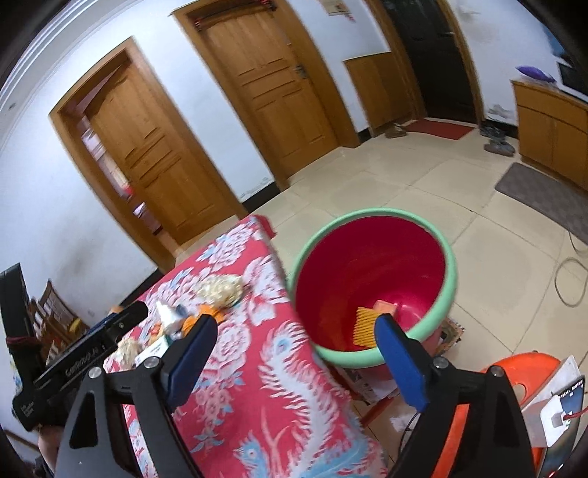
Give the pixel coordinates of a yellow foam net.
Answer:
(364, 327)

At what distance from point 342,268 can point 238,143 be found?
162.6 centimetres

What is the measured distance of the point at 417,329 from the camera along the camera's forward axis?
0.19 metres

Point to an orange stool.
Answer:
(515, 371)

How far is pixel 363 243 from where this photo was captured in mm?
387

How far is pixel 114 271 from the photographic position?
162.6 cm

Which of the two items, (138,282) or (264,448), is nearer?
(264,448)

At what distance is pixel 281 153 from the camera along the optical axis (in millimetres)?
2020

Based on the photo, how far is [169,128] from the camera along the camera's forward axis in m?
1.49

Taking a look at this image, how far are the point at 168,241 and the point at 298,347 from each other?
272.4 cm

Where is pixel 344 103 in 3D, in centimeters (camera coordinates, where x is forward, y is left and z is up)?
(176.0, -47.5, 144.0)

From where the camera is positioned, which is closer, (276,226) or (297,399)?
(297,399)

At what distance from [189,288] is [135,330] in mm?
196

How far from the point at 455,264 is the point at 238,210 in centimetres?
188.2

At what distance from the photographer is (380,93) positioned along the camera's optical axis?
5.843 ft

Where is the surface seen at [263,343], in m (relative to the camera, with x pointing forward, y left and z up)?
(0.251, 0.037, -0.104)

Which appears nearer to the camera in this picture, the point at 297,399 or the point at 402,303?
the point at 297,399

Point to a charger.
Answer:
(552, 421)

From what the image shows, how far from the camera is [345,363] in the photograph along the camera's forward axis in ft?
0.70

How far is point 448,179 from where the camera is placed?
1.10 m
